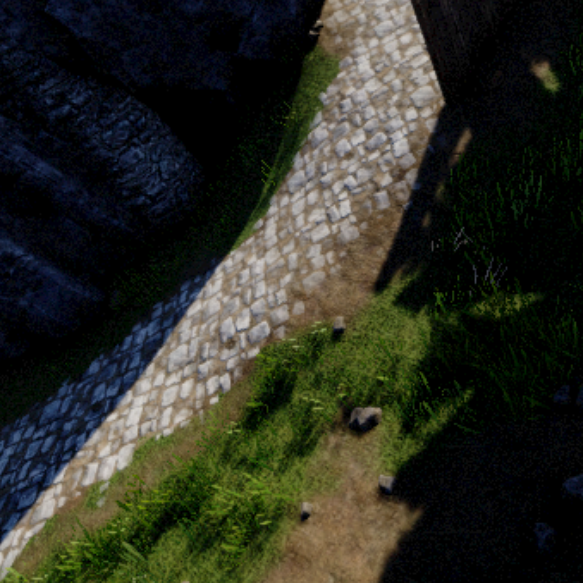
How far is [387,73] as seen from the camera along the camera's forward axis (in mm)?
10498

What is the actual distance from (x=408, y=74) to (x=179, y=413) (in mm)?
7308

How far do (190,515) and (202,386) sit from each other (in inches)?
79.9

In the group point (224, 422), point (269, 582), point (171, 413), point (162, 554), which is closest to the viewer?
point (269, 582)

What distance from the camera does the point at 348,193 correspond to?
944cm

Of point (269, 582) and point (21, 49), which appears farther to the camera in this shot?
point (21, 49)

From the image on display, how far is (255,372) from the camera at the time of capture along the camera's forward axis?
8344mm

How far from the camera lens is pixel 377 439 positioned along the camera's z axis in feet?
22.2

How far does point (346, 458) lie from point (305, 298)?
8.72ft

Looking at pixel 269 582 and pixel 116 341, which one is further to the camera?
pixel 116 341

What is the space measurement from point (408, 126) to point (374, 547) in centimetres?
661

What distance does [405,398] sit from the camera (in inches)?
275

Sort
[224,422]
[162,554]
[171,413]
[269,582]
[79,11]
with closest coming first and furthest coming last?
1. [269,582]
2. [162,554]
3. [224,422]
4. [171,413]
5. [79,11]

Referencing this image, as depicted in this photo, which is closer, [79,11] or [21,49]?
[79,11]

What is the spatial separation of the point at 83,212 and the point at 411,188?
7.60m

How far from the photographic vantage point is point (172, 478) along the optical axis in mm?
7825

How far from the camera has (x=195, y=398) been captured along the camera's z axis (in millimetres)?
8706

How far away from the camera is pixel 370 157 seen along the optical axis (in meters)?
9.55

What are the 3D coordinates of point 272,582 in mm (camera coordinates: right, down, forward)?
(-201, 3056, 6170)

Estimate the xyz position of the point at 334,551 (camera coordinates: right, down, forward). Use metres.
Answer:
(0.45, 2.70, 6.09)

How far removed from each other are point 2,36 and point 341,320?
9.65 metres

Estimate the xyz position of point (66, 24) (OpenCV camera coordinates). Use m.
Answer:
(-4.35, -5.16, 10.17)

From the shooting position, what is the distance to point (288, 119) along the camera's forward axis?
11747 mm
